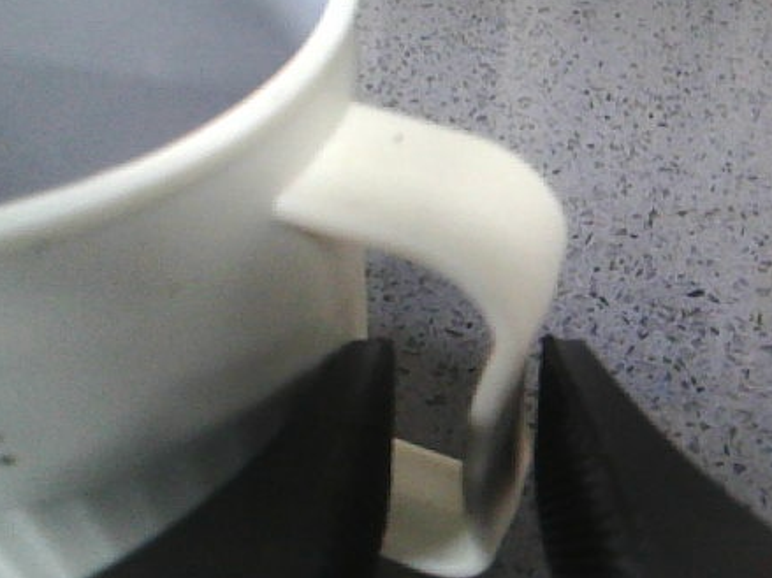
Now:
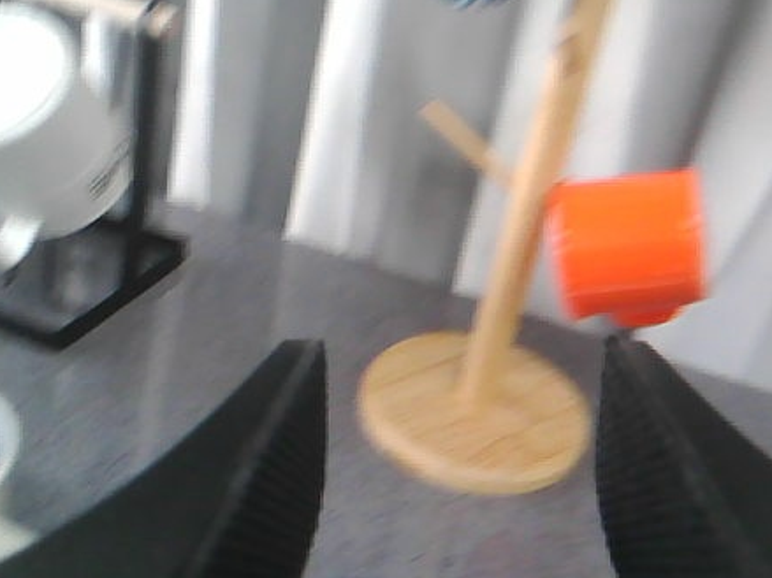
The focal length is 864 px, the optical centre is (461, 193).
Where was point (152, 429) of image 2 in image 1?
[438, 9]
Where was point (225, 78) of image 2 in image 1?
out of view
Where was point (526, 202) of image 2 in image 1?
out of view
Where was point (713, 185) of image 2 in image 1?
out of view
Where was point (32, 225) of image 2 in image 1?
out of view
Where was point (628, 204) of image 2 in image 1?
out of view
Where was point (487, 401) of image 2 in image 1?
out of view
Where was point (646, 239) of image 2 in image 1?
out of view
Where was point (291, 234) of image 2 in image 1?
out of view
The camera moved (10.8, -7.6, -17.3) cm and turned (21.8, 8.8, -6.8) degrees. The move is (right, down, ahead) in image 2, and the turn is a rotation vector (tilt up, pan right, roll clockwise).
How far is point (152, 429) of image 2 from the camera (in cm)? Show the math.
Same point in image 1: (438, 9)
Lens distortion: small
Without the rotation = (438, 9) rotated by (-21.8, -8.8, 6.8) degrees = (305, 332)
Disparity in x = 305 - 152 = 153 px
Pixels from centre = 305 - 461 = -156 px
Depth = (focal length * move right - pixels from centre * move ahead) / disparity = (864 * 10.8 - (-156) * (-17.3)) / 153 = (9331.2 - 2698.8) / 153 = 6632.4 / 153 = 43.3 cm
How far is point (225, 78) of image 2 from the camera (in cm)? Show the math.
Same point in image 1: out of view, so can't triangulate
Depth by eye ≈ 64.1 cm
